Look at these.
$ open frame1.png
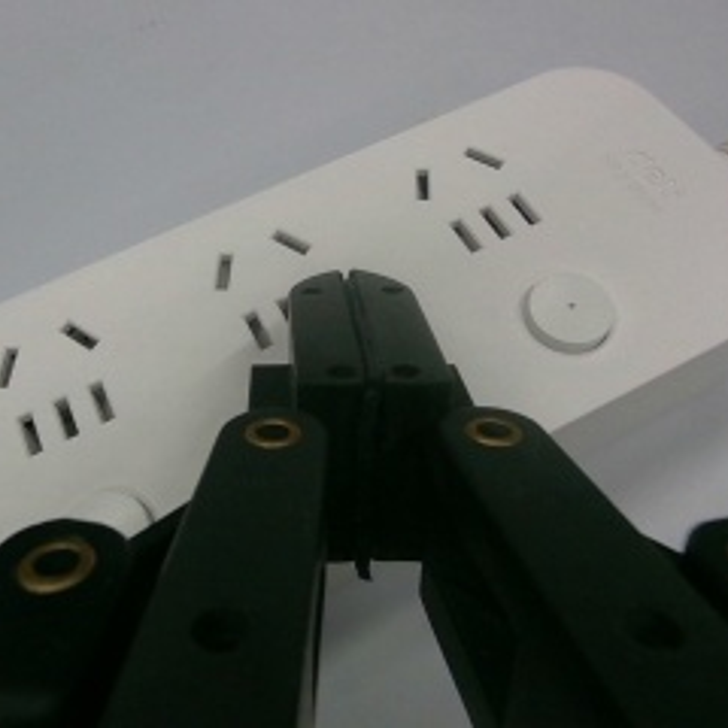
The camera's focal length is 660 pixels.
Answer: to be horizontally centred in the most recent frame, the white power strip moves right.
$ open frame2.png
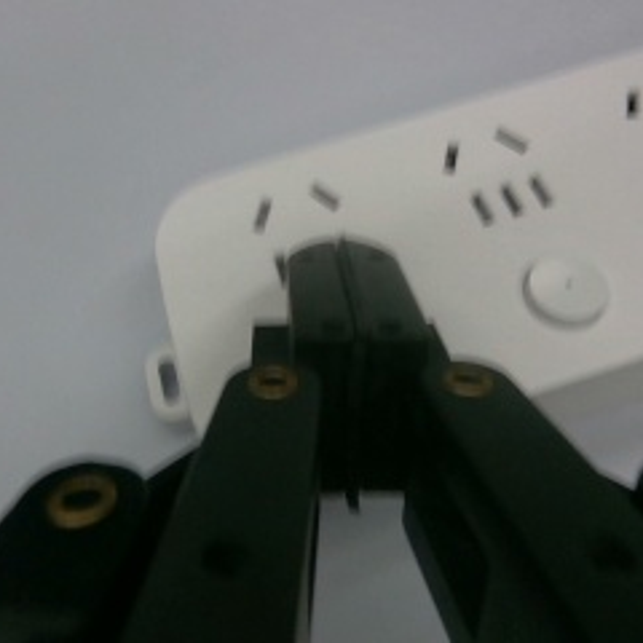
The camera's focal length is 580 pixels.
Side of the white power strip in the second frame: right.
